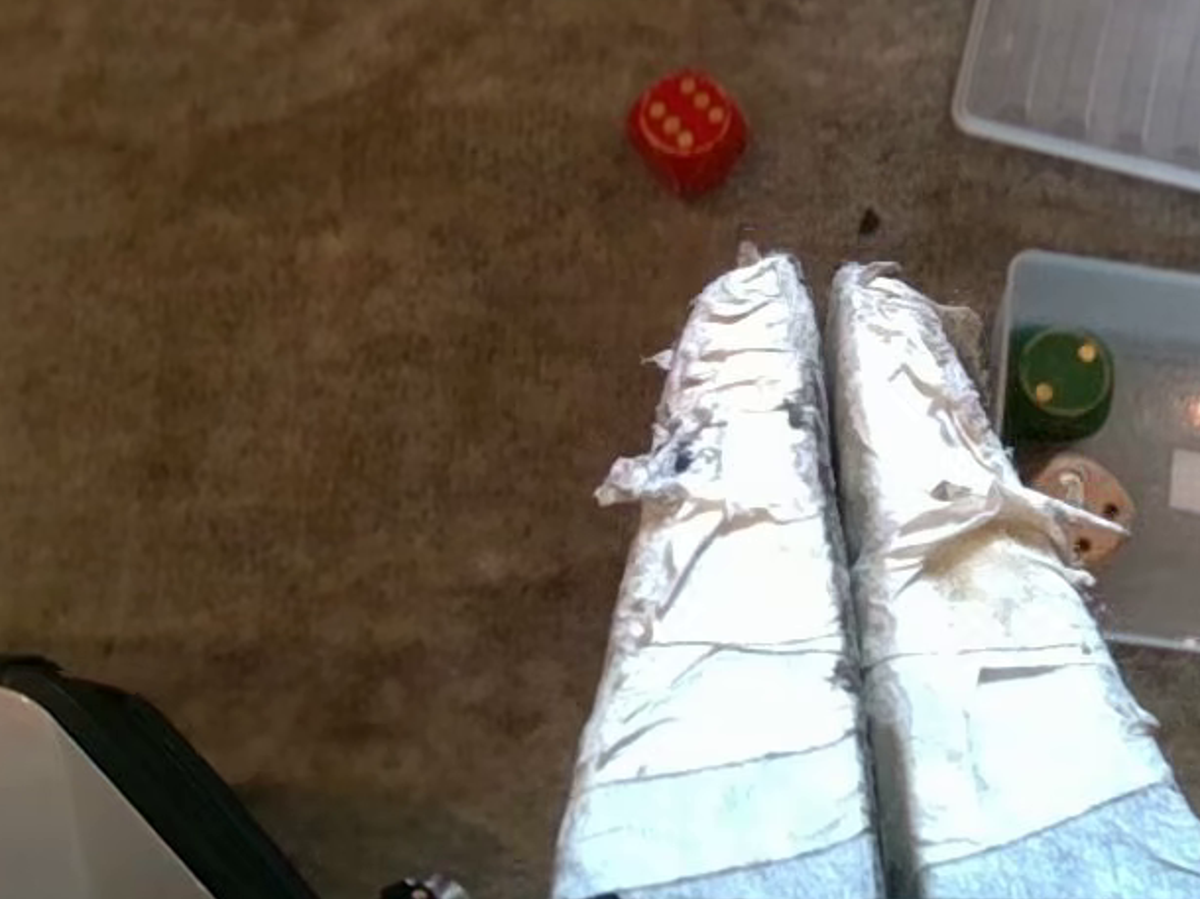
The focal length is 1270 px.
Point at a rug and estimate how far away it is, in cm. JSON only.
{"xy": [32, 256], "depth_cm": 69.5}
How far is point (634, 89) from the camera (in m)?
0.717
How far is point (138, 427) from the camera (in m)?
0.672
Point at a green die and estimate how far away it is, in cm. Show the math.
Location: (1061, 378)
Opposite edges: (1058, 327), (1058, 443)
Apparent size = 443 - 327 = 116 px
Physical size: about 5.7 cm
Depth = focal length * physical size / apparent size = 1270 * 5.7 / 116 = 62.4 cm
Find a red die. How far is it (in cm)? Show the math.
Location: (689, 128)
Opposite edges: (646, 89), (731, 173)
Apparent size = sqrt((731 - 646)^2 + (173 - 89)^2) = 120 px
Physical size: about 6.3 cm
Depth = focal length * physical size / apparent size = 1270 * 6.3 / 120 = 66.7 cm
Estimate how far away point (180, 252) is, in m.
0.695
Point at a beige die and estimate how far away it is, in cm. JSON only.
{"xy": [1092, 494], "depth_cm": 60.8}
